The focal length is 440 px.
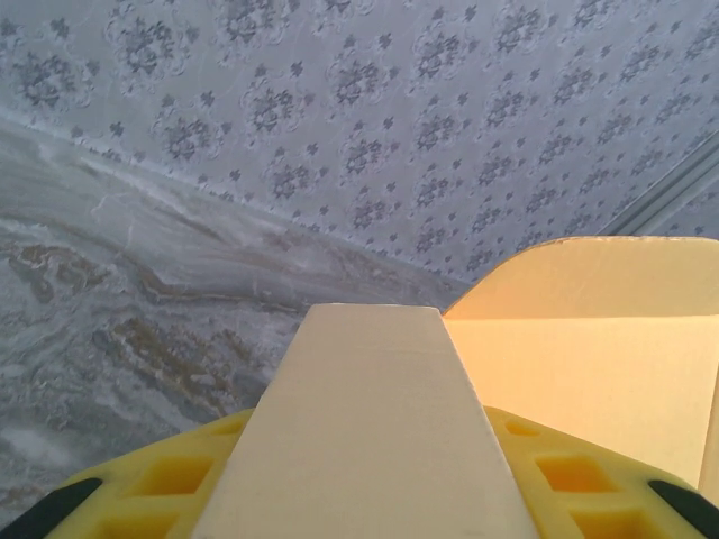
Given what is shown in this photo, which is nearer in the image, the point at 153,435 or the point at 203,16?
the point at 153,435

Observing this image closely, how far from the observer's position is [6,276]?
0.260m

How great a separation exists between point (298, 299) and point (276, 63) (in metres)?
0.217

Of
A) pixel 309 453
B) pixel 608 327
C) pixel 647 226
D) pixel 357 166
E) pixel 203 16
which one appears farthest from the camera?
pixel 647 226

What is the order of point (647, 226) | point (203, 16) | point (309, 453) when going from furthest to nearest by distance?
point (647, 226), point (203, 16), point (309, 453)

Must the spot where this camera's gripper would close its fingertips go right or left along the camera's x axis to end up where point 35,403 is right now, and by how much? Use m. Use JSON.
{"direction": "left", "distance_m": 0.171}

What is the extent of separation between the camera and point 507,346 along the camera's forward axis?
147 millimetres

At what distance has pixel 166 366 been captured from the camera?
0.931 ft

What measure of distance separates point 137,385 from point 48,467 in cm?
6.2

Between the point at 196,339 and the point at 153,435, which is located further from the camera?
the point at 196,339

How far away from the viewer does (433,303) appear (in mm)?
576

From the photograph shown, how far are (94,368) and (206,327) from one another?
83mm

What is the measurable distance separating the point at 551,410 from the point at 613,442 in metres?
0.030

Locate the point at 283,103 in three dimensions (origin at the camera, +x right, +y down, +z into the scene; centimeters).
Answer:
(-7.9, -16.2, 42.9)

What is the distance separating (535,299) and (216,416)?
22.3 cm

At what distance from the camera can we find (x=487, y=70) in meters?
0.469

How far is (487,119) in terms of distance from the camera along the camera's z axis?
0.514m

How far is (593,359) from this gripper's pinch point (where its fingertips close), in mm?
96

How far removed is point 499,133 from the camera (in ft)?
1.752

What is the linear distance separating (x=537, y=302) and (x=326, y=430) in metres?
0.094

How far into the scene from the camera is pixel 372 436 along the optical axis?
0.067 meters

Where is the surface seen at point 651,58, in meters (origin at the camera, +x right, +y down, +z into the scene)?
(0.341, -0.252, 0.520)

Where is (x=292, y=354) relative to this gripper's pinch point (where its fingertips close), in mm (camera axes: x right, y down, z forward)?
(-17, -17, 0)

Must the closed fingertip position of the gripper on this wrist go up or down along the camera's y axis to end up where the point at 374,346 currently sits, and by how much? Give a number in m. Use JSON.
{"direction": "up", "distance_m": 0.018}

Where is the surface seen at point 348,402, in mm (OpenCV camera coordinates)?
(-3, 23, 76)

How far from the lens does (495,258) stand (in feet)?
2.343
